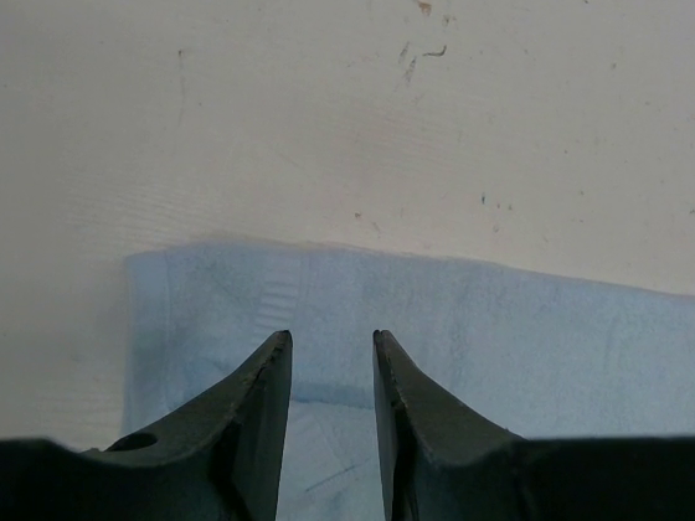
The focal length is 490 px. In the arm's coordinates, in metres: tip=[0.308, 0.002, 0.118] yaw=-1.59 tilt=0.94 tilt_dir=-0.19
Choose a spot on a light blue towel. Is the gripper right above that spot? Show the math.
Light blue towel: pixel (552, 355)
Where the gripper would land: (295, 319)
Gap right in the image: about 0.153 m
Gap up in the image: about -0.023 m
Image right, in the arm's axes = (cos(yaw), sin(yaw)) = (cos(-1.59), sin(-1.59)) = (-0.019, -1.000)
Image up, in the arm's axes = (-sin(yaw), cos(yaw)) = (1.000, -0.019)
Move = gap right * image right + gap up * image up = 0.153 * (-0.019, -1.000) + (-0.023) * (1.000, -0.019) = (-0.026, -0.153) m
Target = tip + move = (0.308, 0.002) + (-0.026, -0.153) = (0.282, -0.151) m
Length of the move = sqrt((-0.026)^2 + (-0.153)^2) = 0.155 m
Lined up (within 0.02 m)? 0.155 >= 0.02, so no
